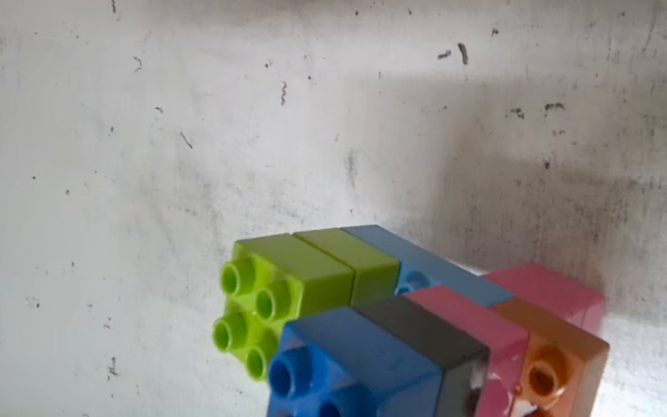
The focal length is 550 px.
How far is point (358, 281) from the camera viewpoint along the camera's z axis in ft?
0.577

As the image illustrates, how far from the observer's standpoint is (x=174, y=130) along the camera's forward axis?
12.72 inches

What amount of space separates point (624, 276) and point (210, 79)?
22.3 cm

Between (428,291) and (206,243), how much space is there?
179 millimetres

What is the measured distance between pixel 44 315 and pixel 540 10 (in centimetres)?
36.7

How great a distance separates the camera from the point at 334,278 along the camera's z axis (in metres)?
0.171

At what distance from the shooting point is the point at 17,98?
424 mm

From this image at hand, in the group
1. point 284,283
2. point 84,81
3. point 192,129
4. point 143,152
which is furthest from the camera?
point 84,81

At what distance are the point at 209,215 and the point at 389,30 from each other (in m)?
0.137

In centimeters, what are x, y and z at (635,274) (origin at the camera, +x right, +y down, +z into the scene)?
(10.6, 2.2, 17.9)

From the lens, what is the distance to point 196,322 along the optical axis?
31.9cm

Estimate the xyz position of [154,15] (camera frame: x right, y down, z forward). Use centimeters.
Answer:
(-9.8, -10.2, 32.9)

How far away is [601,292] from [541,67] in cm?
8.1

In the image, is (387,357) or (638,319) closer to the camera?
(387,357)

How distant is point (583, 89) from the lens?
18.6 centimetres

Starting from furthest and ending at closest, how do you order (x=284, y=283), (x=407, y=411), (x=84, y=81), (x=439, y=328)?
(x=84, y=81) → (x=284, y=283) → (x=439, y=328) → (x=407, y=411)

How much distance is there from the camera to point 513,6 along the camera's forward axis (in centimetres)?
20.0

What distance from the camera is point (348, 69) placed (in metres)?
0.249

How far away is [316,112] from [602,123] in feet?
0.428

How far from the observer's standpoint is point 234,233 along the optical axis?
0.298 m

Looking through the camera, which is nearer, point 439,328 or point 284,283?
point 439,328

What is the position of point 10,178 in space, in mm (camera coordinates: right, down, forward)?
(-220, -22, 432)

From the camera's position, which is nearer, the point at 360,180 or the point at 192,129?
the point at 360,180
